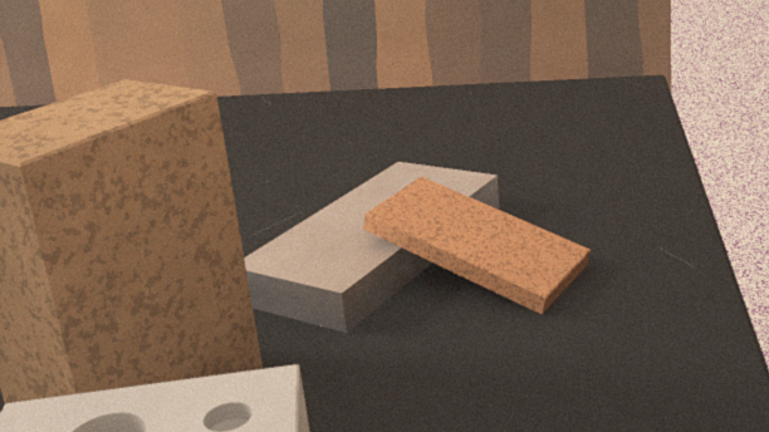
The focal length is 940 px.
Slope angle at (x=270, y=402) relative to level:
0 deg
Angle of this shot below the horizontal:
23 deg
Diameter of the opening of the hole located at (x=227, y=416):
0.010 m
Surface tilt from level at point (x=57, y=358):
90 deg
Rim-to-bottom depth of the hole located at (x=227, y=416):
0.004 m
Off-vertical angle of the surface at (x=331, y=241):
90 deg
